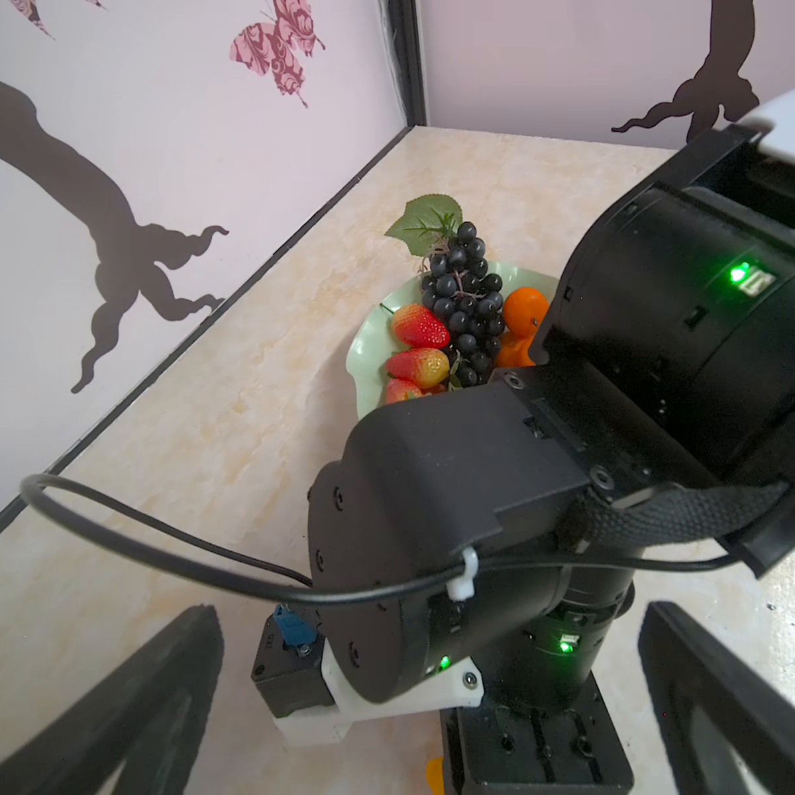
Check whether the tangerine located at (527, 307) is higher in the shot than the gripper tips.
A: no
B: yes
B
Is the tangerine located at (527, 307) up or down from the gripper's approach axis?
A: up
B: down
B
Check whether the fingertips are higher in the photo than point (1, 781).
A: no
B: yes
B
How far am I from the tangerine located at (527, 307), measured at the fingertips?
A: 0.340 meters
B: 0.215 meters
A
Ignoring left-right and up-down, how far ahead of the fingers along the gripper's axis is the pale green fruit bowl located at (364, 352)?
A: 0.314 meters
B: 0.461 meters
A
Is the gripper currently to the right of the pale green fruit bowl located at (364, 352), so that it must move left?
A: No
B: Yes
B
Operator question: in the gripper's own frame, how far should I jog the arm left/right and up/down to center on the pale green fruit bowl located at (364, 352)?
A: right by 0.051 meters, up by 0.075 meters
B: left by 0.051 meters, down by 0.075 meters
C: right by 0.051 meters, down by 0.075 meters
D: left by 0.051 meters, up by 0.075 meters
B
